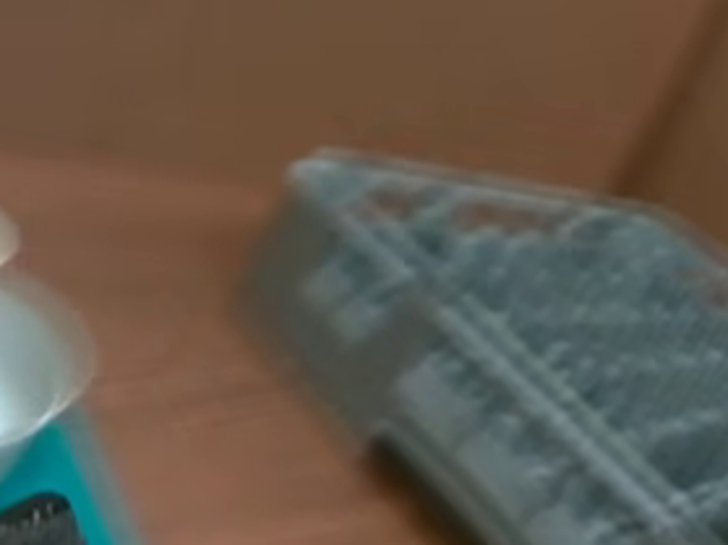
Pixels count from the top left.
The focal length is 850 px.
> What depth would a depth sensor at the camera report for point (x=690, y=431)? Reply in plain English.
In camera coordinates, point (x=690, y=431) has a depth of 57.9 cm.
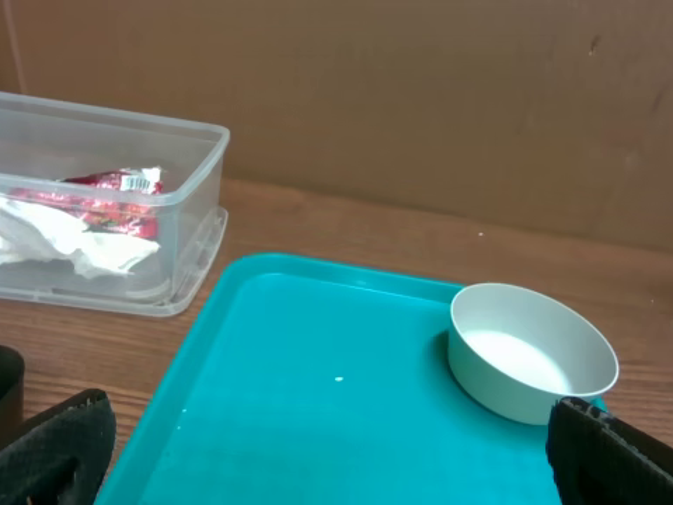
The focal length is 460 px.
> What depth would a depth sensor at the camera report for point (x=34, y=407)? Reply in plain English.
In camera coordinates, point (x=34, y=407) has a depth of 27.2 cm.
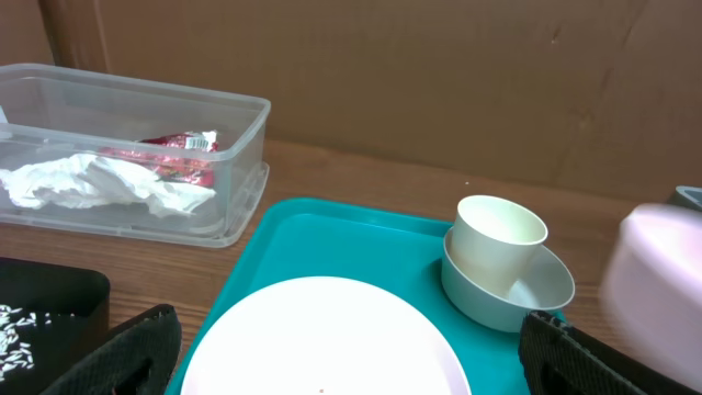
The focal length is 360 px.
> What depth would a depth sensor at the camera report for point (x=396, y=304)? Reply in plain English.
In camera coordinates, point (x=396, y=304) has a depth of 29.3 cm.
